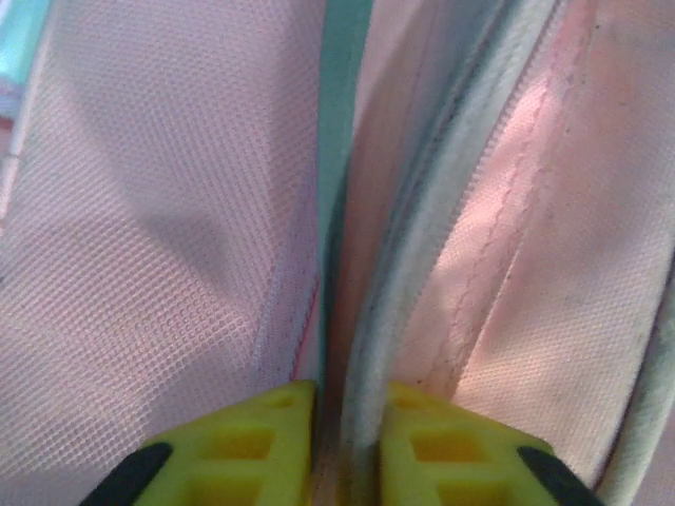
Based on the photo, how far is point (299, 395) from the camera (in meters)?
0.080

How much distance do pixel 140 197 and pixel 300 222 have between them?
3.8cm

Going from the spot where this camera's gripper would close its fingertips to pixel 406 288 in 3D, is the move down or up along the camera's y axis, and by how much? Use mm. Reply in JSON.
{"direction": "up", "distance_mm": 28}

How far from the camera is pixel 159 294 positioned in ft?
0.308

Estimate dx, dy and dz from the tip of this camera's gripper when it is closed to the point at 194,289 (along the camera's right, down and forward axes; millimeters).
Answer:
(-34, -26, 0)

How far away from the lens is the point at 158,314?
0.307 ft

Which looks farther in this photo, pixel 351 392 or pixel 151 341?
pixel 151 341

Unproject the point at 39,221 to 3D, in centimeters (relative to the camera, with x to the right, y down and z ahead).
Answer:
(-7.0, -0.7, 9.6)

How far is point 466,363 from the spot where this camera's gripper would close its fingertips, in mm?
31

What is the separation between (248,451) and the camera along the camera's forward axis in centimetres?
7.2

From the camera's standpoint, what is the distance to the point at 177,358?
0.094 metres

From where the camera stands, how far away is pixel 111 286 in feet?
0.311

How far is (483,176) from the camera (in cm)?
9.0

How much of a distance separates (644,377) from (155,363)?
4.47 inches

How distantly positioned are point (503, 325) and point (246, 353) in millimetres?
61

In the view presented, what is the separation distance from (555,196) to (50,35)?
12.4cm

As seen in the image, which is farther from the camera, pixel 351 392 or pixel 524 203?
pixel 524 203

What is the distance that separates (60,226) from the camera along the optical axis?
0.096m

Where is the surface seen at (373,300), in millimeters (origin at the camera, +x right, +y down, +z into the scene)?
(6, 9, 73)

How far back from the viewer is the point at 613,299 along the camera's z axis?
0.312 ft

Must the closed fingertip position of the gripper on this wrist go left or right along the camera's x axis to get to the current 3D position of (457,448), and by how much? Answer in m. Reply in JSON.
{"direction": "right", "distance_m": 0.019}

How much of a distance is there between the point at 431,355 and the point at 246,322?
4.3cm

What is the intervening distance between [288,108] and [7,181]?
0.226 ft

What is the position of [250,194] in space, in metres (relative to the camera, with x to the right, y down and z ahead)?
(-0.020, -0.013, 0.092)
